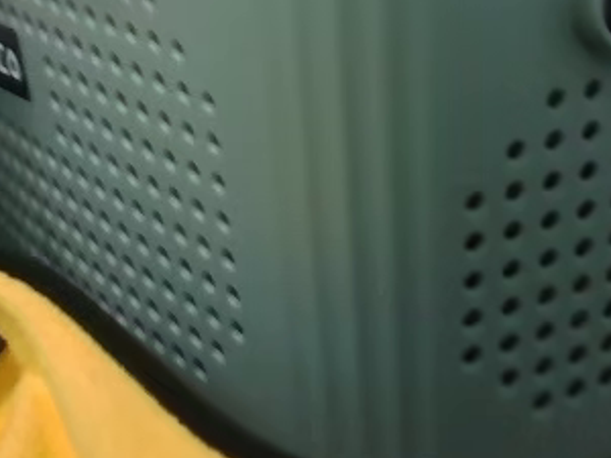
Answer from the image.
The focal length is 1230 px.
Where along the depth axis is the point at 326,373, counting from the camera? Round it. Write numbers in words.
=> Thirty centimetres
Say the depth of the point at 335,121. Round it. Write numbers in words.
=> Twenty-six centimetres
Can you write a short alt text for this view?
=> Close-up of a perforated grey-green surface with a yellow item in the lower-left corner.
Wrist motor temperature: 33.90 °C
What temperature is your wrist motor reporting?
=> My wrist motor is reporting 33.90 °C.
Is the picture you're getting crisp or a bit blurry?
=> It's a bit blurry, with soft edges throughout.
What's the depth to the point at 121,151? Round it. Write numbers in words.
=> Thirty-three centimetres
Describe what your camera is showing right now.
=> I see a close-up of a grey-green surface with rows of small holes on both sides of a ridged vertical band, with something yellow and a dark curved edge at the lower left.
